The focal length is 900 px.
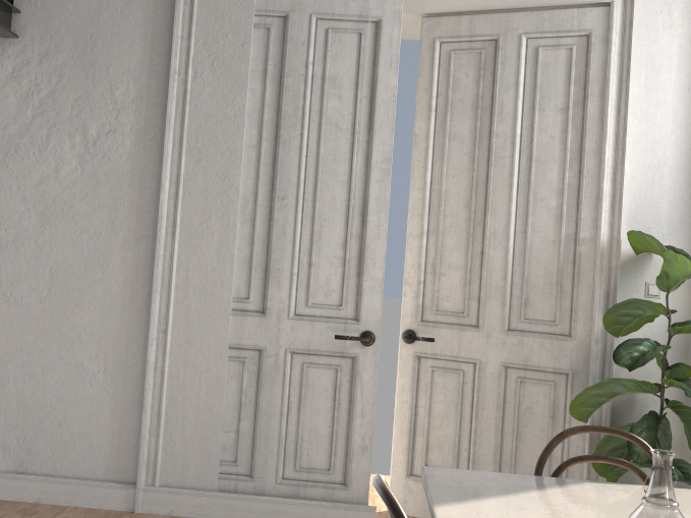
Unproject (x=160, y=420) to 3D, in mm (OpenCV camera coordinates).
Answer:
(-967, 844, 4707)

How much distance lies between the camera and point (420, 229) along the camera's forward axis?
508cm

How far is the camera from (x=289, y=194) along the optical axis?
187 inches

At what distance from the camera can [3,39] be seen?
4.77 metres

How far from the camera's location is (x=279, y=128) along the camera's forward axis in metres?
4.75

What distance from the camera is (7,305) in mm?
4751

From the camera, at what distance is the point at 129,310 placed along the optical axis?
186 inches

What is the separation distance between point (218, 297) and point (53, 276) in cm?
89

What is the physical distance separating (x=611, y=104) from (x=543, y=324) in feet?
3.90

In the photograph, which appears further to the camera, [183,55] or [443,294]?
[443,294]

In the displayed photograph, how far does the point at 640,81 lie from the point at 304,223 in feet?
6.17

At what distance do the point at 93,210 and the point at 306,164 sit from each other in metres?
1.16

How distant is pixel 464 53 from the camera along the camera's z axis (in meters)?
5.04

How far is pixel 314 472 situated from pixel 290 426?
0.88 feet

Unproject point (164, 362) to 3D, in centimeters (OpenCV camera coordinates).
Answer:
(-95, 54, 471)

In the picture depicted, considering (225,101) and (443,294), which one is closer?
(225,101)

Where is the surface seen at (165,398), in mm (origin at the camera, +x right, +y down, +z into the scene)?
(-944, 729, 4719)

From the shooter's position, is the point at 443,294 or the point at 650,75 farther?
the point at 443,294

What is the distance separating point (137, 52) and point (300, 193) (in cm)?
116

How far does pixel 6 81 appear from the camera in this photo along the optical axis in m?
4.76

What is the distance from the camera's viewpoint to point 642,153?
184 inches
